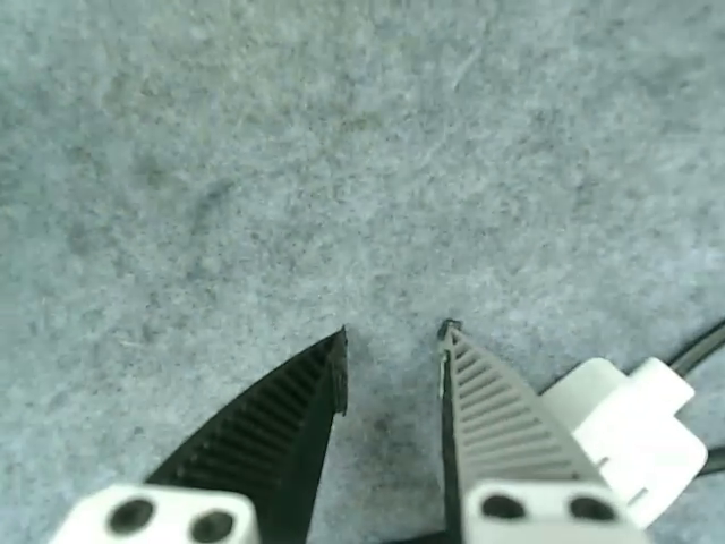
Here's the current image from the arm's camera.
<question>Distance, the white plastic plug block at column 629, row 425 to the grey-blue carpet at column 228, row 136? In millimeters, please. Roughly is fine.</question>
<answer>106</answer>
<question>Quick one: depth of the grey-blue carpet at column 228, row 136? In millimeters, please. Roughly is fine.</question>
<answer>107</answer>
<question>Could you estimate how far the white plastic plug block at column 629, row 425 is from the camera? In millimeters, please. Roughly is fine.</question>
<answer>112</answer>
